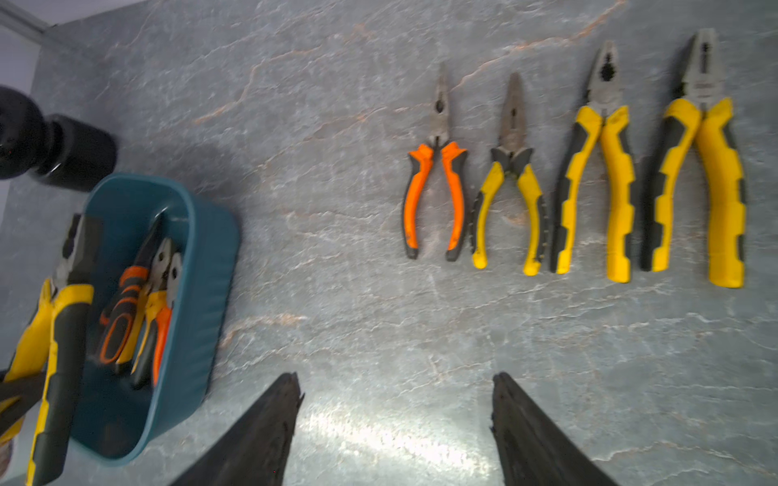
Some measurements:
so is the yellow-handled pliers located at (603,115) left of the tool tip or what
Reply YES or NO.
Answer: NO
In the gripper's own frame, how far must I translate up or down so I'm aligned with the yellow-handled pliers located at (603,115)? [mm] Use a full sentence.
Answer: The TCP, moving up or down in the gripper's frame to center on the yellow-handled pliers located at (603,115), needs to go 72 millimeters up.
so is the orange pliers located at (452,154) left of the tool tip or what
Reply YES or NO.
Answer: NO
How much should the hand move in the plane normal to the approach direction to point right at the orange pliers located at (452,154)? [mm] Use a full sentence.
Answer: To line the gripper up with the orange pliers located at (452,154) in its own frame, it should move 51 millimeters right and 42 millimeters up.
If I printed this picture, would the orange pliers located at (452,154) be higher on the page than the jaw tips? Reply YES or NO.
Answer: YES.
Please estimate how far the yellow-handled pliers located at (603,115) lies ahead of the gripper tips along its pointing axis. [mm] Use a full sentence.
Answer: The fingertips would come level with the yellow-handled pliers located at (603,115) after a forward move of 168 millimeters.
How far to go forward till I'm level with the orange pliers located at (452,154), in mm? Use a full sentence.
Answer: To be level with the orange pliers located at (452,154), the gripper must still advance 178 millimeters.
